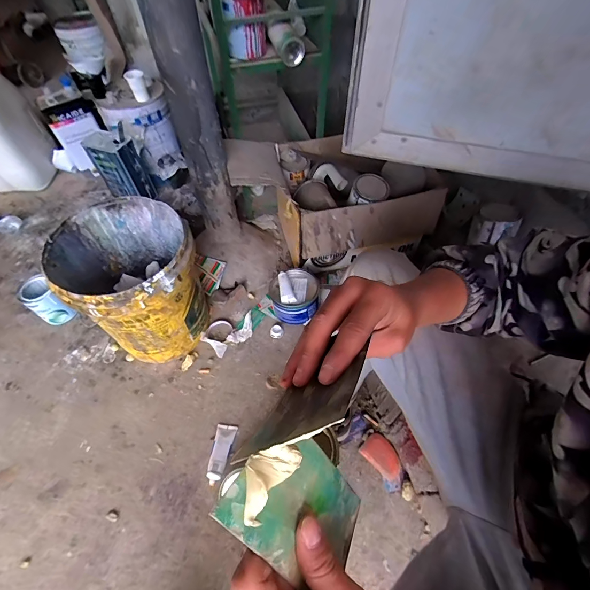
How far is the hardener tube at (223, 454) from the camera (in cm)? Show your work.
Opposite edges: (228, 424), (213, 486)
Actual span ≈ 15.7 cm
Span in pixels = sqrt((228 - 213)^2 + (486 - 424)^2) = 64 px
Focal length ≈ 320 px
Distance from the camera = focal length * actual span / span in pixels = 320 * 15.7 / 64 = 78.5 cm
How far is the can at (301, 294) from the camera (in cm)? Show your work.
Opposite edges: (293, 268), (293, 325)
Actual span ≈ 17.6 cm
Span in pixels = 325 - 268 = 57 px
Distance from the camera = focal length * actual span / span in pixels = 320 * 17.6 / 57 = 98.8 cm
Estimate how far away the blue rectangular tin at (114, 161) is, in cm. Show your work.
Opposite edges: (100, 131), (139, 196)
Actual span ≈ 29.2 cm
Span in pixels = sqrt((139 - 100)^2 + (196 - 131)^2) = 76 px
Distance from the camera = focal length * actual span / span in pixels = 320 * 29.2 / 76 = 122.9 cm
